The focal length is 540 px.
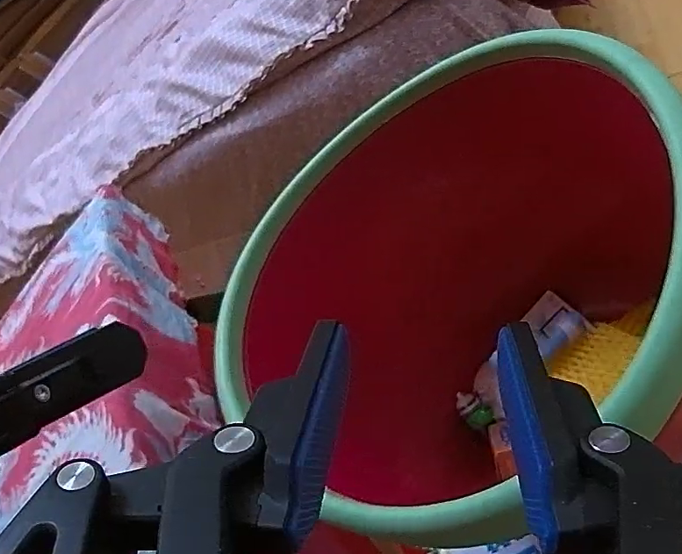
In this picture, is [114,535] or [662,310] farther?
[662,310]

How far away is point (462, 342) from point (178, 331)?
21.9cm

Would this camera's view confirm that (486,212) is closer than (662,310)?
No

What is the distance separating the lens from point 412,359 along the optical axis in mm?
386

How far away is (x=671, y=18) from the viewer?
0.877 meters

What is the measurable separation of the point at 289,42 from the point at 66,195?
0.653m

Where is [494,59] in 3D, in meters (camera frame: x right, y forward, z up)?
(0.078, 0.256, 0.112)

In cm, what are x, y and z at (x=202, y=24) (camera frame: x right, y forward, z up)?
(-28.6, 95.7, 47.8)

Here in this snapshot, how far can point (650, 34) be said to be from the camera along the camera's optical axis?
89.0 cm

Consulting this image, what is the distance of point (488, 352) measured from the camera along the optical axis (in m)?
0.427

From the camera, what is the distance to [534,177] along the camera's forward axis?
1.018 ft

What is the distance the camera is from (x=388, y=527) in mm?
173

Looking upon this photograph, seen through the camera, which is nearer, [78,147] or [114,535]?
[114,535]

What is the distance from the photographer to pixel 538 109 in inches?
10.38

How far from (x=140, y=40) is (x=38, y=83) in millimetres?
1036

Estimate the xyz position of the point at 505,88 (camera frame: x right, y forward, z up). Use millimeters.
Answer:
(86, 266, 99)

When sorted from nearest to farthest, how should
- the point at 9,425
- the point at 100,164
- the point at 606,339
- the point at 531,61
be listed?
the point at 9,425 → the point at 531,61 → the point at 606,339 → the point at 100,164

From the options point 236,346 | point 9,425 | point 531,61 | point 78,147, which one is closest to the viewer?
point 9,425

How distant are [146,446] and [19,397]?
13.7cm

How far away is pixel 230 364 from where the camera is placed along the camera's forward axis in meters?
0.262

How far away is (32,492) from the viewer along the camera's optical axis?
0.296 metres

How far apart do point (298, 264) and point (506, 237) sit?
0.482 ft

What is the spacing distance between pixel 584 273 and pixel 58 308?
0.431 m
